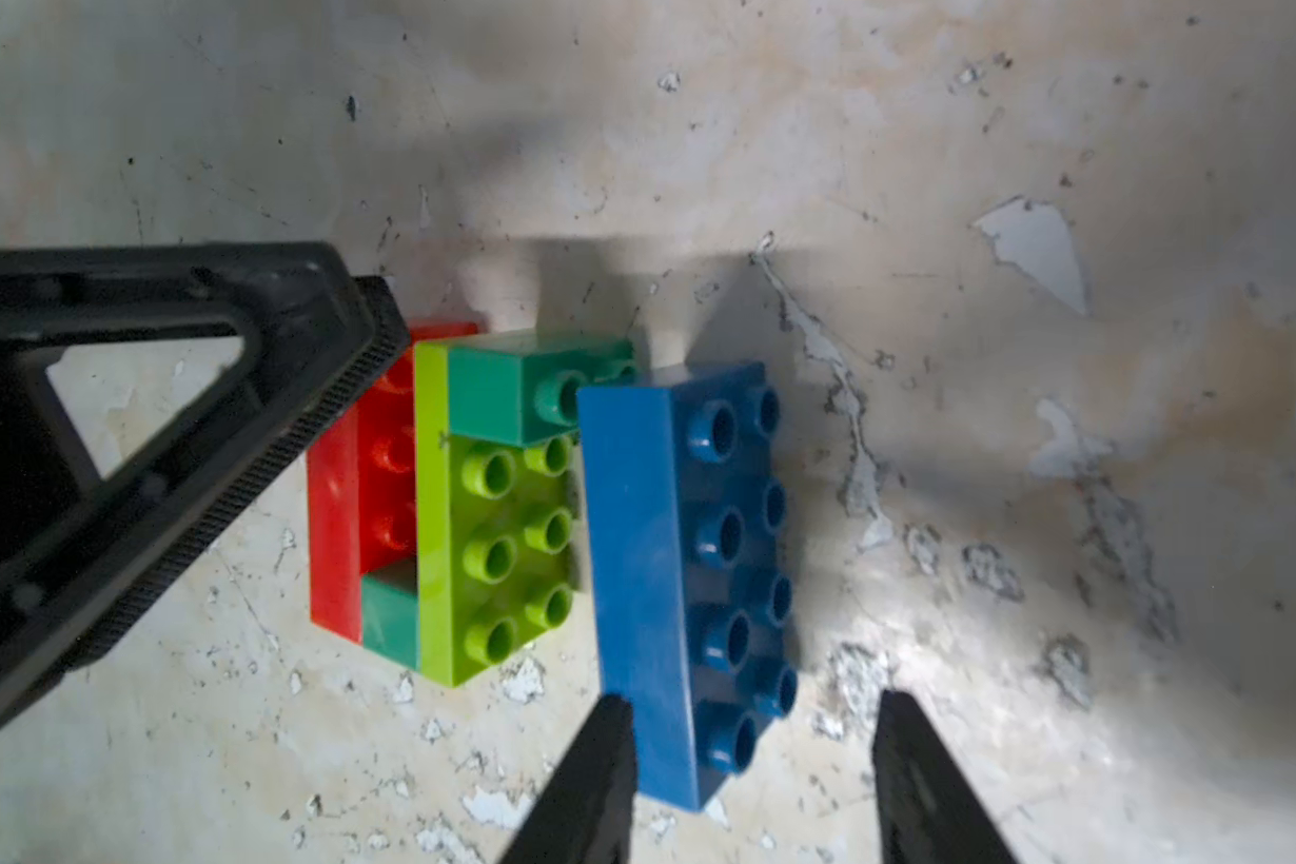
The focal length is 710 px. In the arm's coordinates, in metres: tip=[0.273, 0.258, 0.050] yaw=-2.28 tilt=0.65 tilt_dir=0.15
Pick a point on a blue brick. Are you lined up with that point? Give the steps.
Blue brick: at (675, 567)
Where the gripper would land if lowered straight down: (844, 616)
Offset right in the picture ~ -0.014 m
Offset up in the picture ~ 0.017 m
Picture right, in the arm's axes = (cos(yaw), sin(yaw)) = (cos(-2.28), sin(-2.28)) = (-0.651, -0.759)
Picture up, in the arm's axes = (-sin(yaw), cos(yaw)) = (0.759, -0.651)
Move = offset right * picture right + offset up * picture up = -0.014 * (-0.651, -0.759) + 0.017 * (0.759, -0.651) = (0.022, 0.000) m
New position = tip + move = (0.273, 0.258) + (0.022, 0.000) = (0.295, 0.258) m
Distance to move = sqrt(0.022**2 + 0.000**2) = 0.022 m
Lined up (within 0.02 m)? 0.022 >= 0.02, so no
